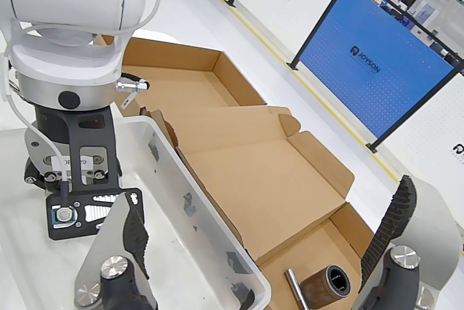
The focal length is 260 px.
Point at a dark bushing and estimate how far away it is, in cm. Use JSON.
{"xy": [329, 285], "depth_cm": 38.3}
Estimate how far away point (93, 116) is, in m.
0.223
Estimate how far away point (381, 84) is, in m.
2.580
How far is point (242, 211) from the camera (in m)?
0.404
